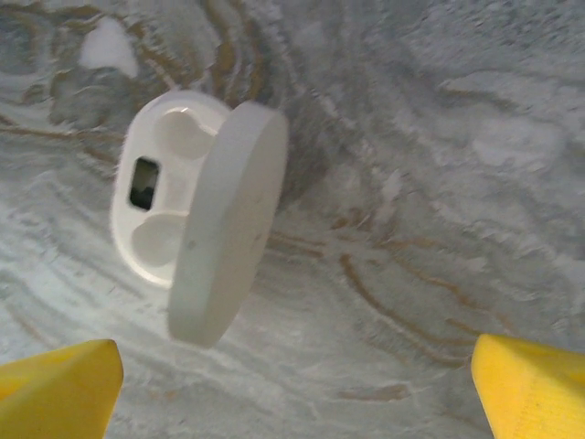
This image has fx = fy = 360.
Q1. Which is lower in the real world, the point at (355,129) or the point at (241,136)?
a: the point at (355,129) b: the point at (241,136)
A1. a

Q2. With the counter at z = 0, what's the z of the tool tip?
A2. 1.2 inches.

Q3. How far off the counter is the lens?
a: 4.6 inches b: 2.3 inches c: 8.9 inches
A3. a

